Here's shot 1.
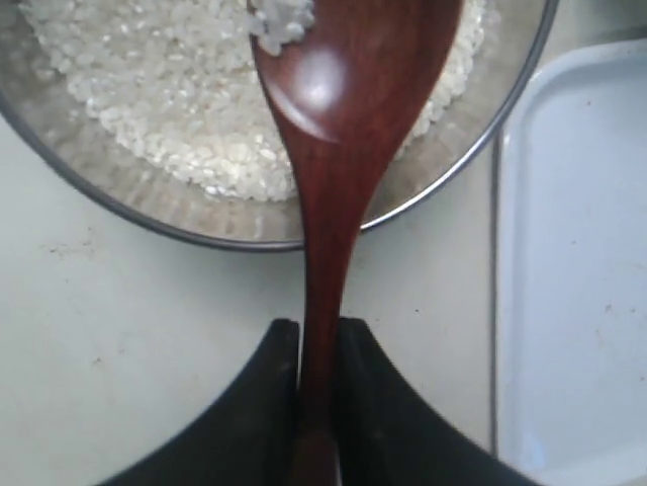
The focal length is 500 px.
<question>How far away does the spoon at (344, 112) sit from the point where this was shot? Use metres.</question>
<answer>0.085</answer>
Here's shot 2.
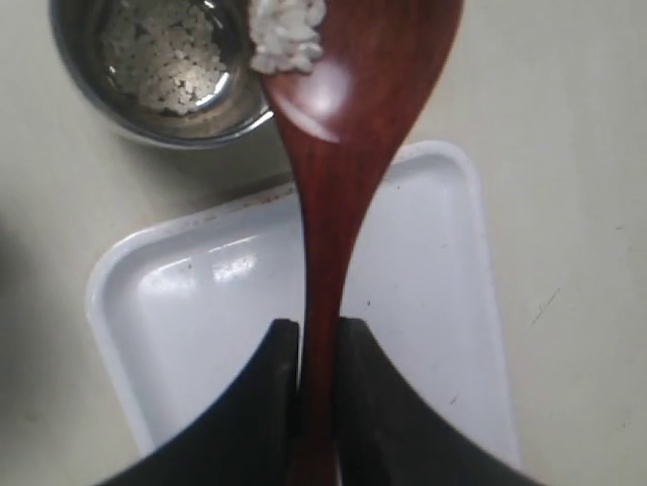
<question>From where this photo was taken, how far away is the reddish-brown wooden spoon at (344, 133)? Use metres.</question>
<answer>0.089</answer>
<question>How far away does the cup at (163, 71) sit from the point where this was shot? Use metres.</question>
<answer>0.197</answer>
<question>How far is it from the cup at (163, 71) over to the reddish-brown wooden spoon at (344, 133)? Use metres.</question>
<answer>0.134</answer>
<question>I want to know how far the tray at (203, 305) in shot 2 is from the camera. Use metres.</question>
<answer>0.224</answer>
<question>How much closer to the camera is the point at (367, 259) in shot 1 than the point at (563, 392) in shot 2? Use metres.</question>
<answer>0.106</answer>
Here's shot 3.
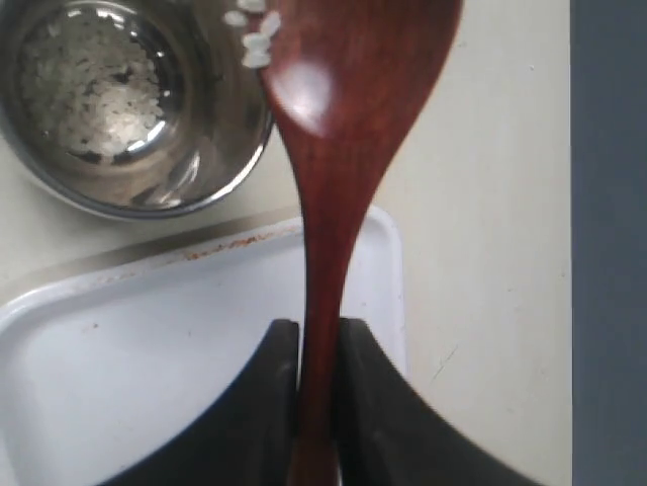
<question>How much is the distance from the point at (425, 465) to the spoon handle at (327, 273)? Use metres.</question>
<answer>0.038</answer>
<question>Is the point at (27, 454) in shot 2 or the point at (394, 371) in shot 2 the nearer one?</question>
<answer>point at (394, 371) in shot 2</answer>
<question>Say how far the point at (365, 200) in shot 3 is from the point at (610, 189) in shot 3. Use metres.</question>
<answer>0.310</answer>
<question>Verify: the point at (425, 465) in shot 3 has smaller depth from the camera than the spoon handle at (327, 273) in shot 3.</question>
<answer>Yep</answer>
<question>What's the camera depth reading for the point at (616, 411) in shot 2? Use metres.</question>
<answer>0.344</answer>
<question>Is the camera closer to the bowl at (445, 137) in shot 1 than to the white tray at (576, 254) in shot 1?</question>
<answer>Yep</answer>
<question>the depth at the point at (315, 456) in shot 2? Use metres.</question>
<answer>0.099</answer>
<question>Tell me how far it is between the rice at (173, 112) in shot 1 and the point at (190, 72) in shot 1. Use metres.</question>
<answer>0.012</answer>
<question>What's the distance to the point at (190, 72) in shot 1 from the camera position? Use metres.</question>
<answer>0.139</answer>
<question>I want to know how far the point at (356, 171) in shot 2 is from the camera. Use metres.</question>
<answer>0.090</answer>
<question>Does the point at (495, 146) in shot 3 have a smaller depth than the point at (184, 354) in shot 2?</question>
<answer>Nope</answer>
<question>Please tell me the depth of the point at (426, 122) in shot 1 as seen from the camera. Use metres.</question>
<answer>0.152</answer>
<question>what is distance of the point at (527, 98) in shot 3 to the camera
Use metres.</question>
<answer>0.312</answer>
